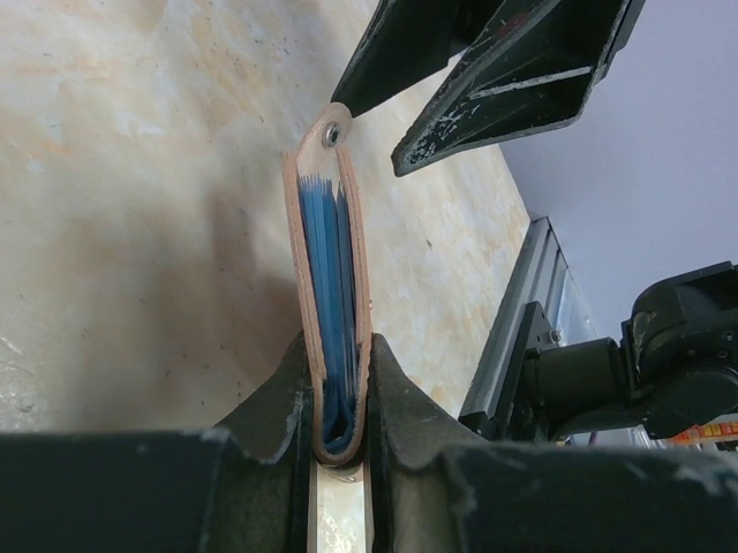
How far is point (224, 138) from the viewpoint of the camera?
0.188 metres

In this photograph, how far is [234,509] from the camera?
0.136 feet

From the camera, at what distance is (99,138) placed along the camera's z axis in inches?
5.61

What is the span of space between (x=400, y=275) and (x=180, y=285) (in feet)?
0.478

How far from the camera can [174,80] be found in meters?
0.174

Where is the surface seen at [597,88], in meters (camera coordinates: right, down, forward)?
(0.250, -0.207, 0.558)

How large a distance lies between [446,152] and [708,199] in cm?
50.9

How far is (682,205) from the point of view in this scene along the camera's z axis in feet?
1.891

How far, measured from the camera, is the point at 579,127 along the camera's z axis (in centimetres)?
58.3

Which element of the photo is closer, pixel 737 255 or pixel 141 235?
pixel 141 235

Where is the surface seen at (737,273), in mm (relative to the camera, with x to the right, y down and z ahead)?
(224, -2, 313)

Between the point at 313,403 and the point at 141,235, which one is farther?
the point at 141,235

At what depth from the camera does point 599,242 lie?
630 mm

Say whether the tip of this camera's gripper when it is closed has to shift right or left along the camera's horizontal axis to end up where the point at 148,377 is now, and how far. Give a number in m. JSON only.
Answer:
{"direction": "left", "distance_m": 0.053}

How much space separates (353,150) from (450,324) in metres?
0.121

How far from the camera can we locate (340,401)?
0.102 meters

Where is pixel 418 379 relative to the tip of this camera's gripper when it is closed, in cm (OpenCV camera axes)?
(3.3, 3.4, 11.0)

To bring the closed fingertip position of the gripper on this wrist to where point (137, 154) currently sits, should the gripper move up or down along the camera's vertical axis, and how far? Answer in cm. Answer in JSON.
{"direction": "up", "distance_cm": 5.8}

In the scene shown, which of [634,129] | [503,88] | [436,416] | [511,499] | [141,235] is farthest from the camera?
[634,129]

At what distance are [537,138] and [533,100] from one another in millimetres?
438

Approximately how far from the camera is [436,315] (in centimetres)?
29.8

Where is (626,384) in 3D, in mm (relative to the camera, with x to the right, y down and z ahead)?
(165, 69, 328)

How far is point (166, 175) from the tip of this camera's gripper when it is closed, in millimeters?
79

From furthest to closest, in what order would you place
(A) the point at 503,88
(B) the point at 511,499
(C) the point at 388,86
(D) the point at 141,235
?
(C) the point at 388,86, (A) the point at 503,88, (D) the point at 141,235, (B) the point at 511,499

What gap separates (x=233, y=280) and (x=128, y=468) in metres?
0.144

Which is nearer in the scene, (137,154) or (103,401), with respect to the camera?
(103,401)

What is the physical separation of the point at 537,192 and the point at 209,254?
0.544 metres
